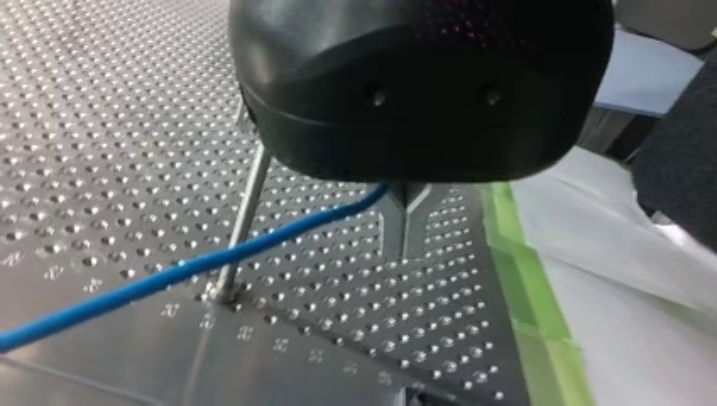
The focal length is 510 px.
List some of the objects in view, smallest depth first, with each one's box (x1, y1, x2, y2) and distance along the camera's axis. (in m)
1. metal post: [211, 144, 271, 299], 0.259 m
2. green tape: [479, 184, 595, 406], 0.349 m

